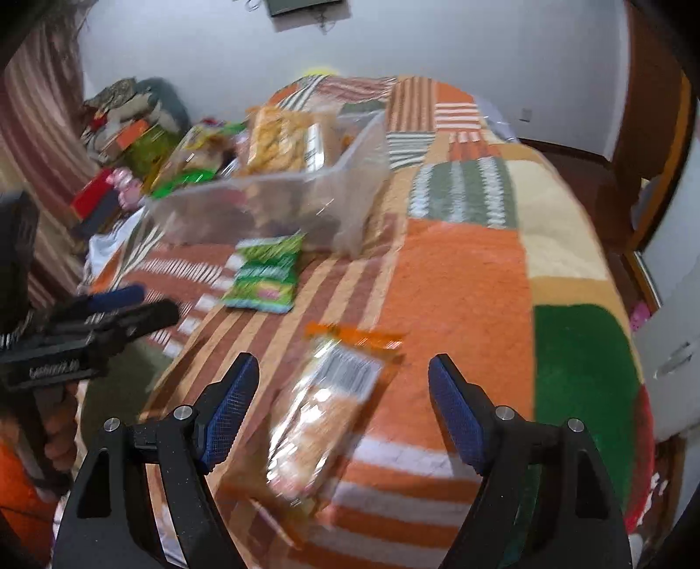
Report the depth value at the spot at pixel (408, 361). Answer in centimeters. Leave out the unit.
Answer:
14.3
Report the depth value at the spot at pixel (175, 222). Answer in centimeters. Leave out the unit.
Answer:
25.0
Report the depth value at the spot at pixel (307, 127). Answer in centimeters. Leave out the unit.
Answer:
20.5
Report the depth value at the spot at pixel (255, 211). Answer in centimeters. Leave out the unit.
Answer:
20.5
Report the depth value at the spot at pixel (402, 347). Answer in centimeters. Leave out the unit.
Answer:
15.0
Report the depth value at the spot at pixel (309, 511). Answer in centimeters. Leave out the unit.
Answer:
9.5
